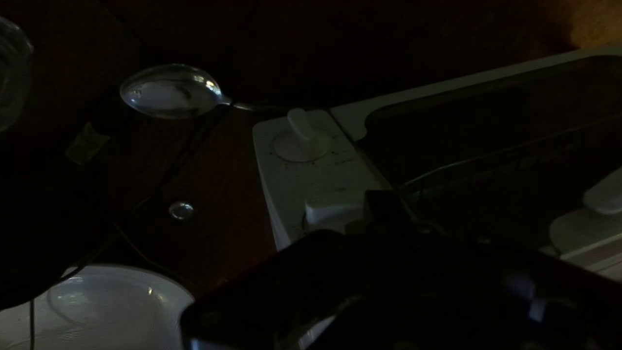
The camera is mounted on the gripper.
The spoon at (169, 92) and the spot at (143, 274) sit about 17.3 centimeters from each other.
Measured from the camera, the closer of the spot at (143, 274) and the spoon at (169, 92) is the spoon at (169, 92).
The distance from the camera to the spot at (498, 190) is 20.4 centimeters.
Seen from the camera, the oven at (316, 181) lies at a depth of 21.4 centimeters.
The direct distance between the top knob at (331, 210) and the oven at (316, 181) works out to 3.2 centimeters.
The top knob at (331, 210) lies at roughly 18.7 centimeters from the camera.
The distance from the camera to the spot at (367, 108) is 27.7 centimeters.
